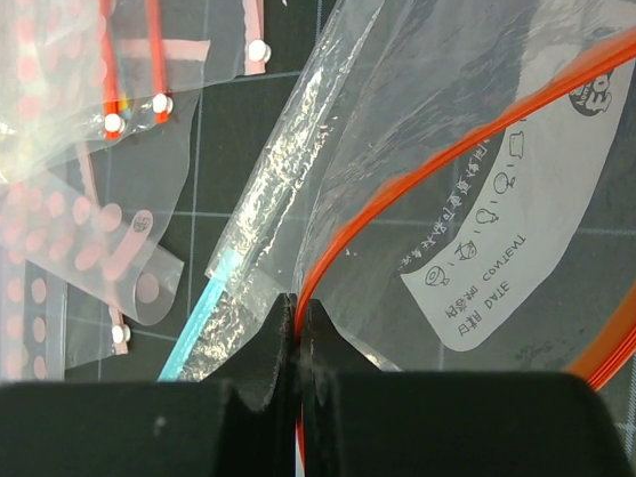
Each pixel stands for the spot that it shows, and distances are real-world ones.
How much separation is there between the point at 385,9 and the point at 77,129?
0.299 metres

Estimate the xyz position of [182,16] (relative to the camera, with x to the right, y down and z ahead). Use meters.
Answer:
(-0.115, -0.187, 0.379)

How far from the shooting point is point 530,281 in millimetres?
270

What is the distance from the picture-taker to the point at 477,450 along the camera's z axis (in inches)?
1.20

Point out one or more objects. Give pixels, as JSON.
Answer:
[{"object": "clear zip-top bag", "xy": [400, 91]}]

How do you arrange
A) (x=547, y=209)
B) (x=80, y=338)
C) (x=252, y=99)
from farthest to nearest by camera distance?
1. (x=80, y=338)
2. (x=252, y=99)
3. (x=547, y=209)

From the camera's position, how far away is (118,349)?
1.310ft

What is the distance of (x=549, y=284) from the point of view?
0.868 feet

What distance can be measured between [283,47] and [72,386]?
1.131 feet

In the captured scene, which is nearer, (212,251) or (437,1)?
(437,1)

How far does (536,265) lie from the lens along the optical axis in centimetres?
26.9

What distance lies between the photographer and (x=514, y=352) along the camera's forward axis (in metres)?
0.272

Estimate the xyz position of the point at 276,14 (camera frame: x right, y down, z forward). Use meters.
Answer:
(-0.031, -0.170, 0.344)

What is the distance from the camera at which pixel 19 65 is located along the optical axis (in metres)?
0.458

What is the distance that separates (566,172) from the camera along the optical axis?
262 mm

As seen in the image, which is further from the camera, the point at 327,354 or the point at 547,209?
the point at 547,209

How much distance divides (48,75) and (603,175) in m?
0.480

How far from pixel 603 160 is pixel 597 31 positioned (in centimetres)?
7.2
